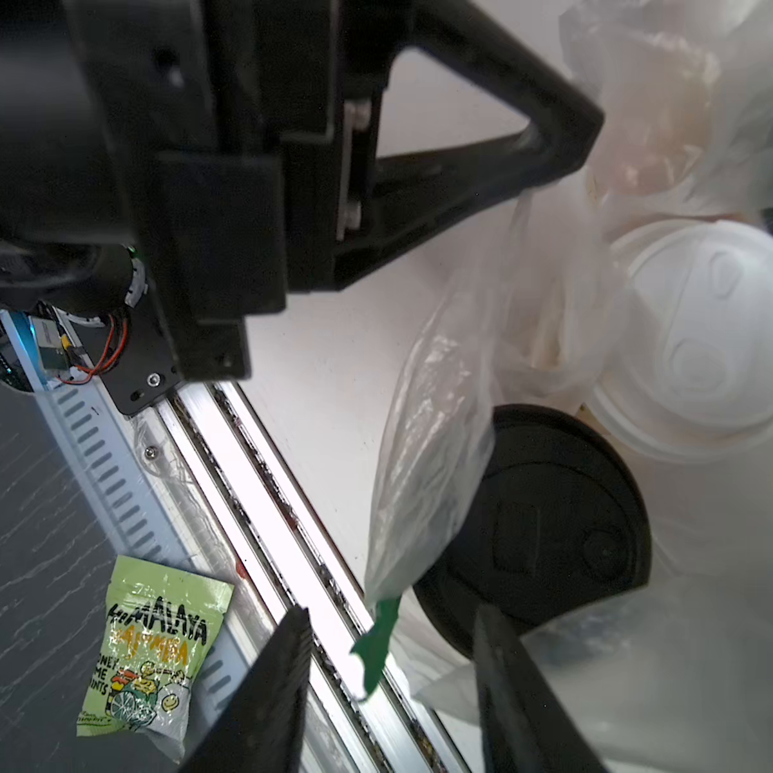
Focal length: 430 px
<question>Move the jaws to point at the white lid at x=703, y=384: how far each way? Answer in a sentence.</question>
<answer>The planar move that aligns the end effector with the white lid is 4.3 inches to the right and 0.7 inches up.</answer>
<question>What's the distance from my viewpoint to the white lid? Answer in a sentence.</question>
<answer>From the viewpoint of this photo, the white lid is 6.1 inches away.</answer>
